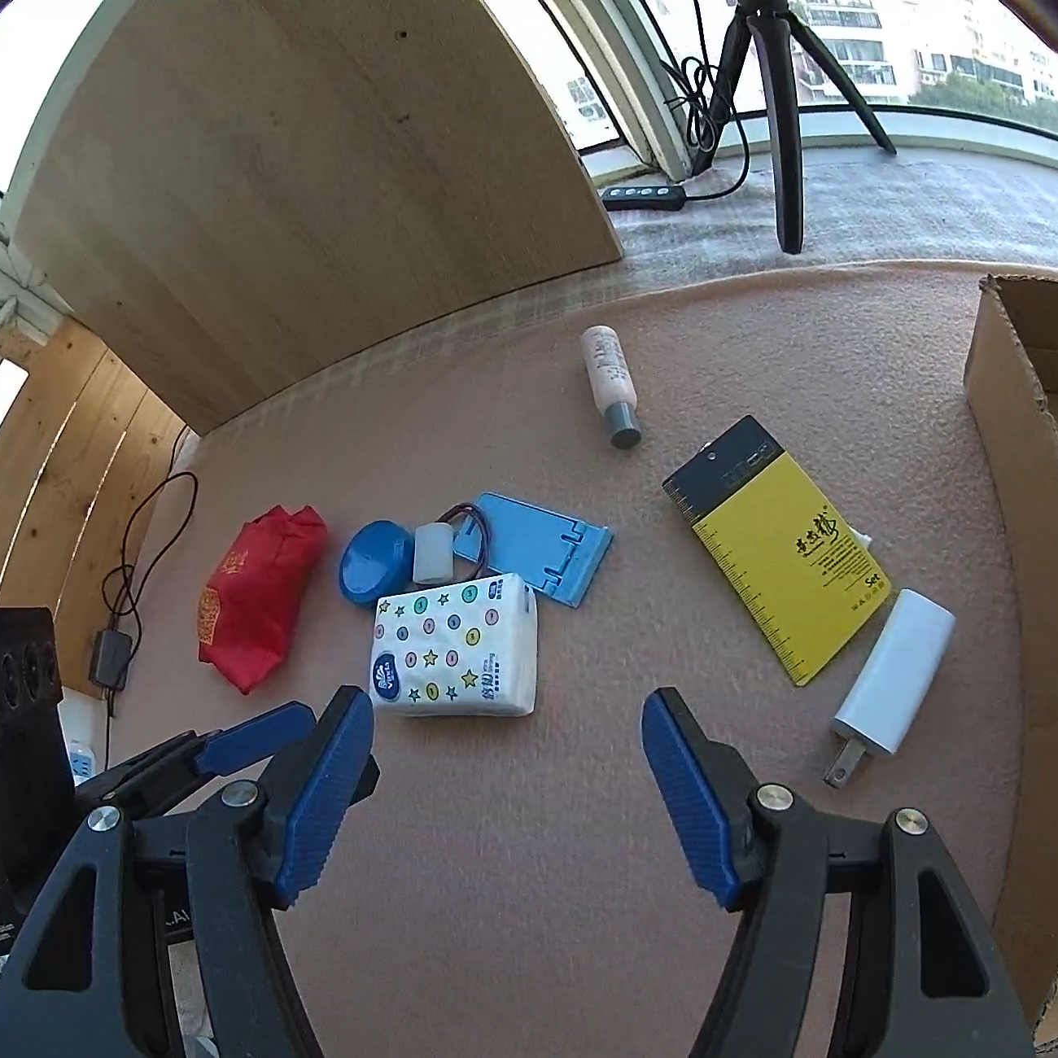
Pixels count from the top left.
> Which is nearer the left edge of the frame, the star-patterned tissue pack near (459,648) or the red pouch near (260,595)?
The red pouch
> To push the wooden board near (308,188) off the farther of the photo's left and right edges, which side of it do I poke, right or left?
Left
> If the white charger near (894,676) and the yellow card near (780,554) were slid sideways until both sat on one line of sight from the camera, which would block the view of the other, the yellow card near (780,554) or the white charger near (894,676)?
The white charger
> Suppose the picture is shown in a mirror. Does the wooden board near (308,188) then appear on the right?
Yes
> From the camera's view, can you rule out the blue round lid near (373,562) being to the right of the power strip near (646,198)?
Yes
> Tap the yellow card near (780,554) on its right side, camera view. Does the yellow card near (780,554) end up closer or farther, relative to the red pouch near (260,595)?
Closer
